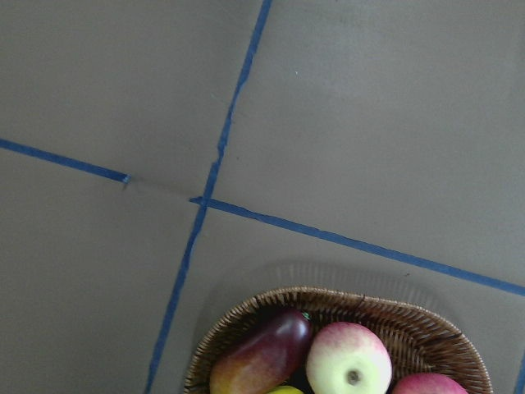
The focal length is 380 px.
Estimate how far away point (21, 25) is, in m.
0.429
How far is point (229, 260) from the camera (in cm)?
42.3
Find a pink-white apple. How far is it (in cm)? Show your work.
Position in the image: (349, 361)
Opposite edges: (307, 357), (390, 357)
Span in pixels = 390 - 307 = 83 px
True span ≈ 7.7 cm
Distance = focal length * true span / span in pixels = 380 * 7.7 / 83 = 35.3 cm
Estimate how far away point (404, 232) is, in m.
0.426
